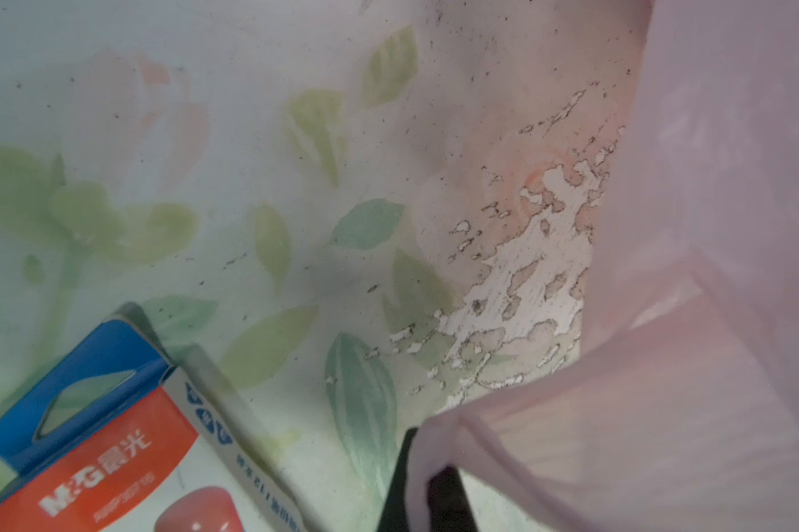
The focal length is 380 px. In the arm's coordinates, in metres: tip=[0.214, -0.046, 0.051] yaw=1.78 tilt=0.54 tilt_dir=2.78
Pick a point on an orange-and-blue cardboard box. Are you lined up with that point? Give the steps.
Orange-and-blue cardboard box: at (97, 458)
Where the gripper would land: (418, 444)
Error right in the image ≈ -0.079 m
Error up in the image ≈ -0.008 m
Image right, in the arm's axes = (cos(yaw), sin(yaw)) = (cos(1.78), sin(1.78)) = (-0.208, 0.978)
Image up, in the arm's axes = (-sin(yaw), cos(yaw)) = (-0.978, -0.208)
Move = error right × image right + error up × image up = -0.079 × (-0.208, 0.978) + (-0.008) × (-0.978, -0.208) = (0.024, -0.076) m
Target = tip + move = (0.214, -0.046) + (0.024, -0.076) = (0.238, -0.122) m
Length of the move = √(0.024² + (-0.076)²) = 0.080 m
Lined up (within 0.02 m)? 0.080 ≥ 0.02, so no
